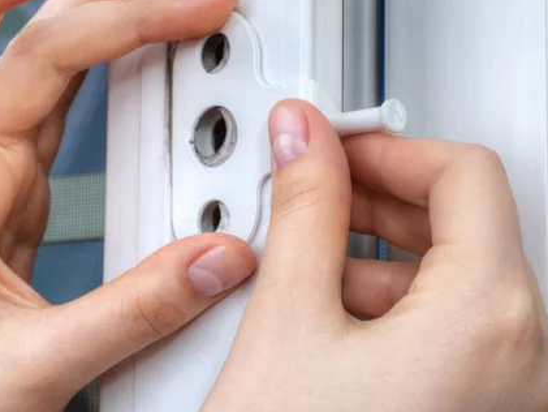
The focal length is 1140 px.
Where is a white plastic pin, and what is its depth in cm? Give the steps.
Pixel: (371, 120)
Opposite edges: (332, 124), (405, 115)
Size in pixels = √((405 − 332)² + (124 − 115)²) = 74 px
Actual size ≈ 1.8 cm
Depth = focal length × actual size ÷ size in pixels = 1140 × 1.8 ÷ 74 = 27.7 cm
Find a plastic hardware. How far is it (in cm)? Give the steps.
Pixel: (236, 131)
Opposite edges: (173, 232), (311, 81)
Size in pixels = √((311 − 173)² + (232 − 81)²) = 205 px
Actual size ≈ 5.5 cm
Depth = focal length × actual size ÷ size in pixels = 1140 × 5.5 ÷ 205 = 30.6 cm
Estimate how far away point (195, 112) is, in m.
0.31
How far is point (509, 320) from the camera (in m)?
0.26
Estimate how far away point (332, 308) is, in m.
0.27
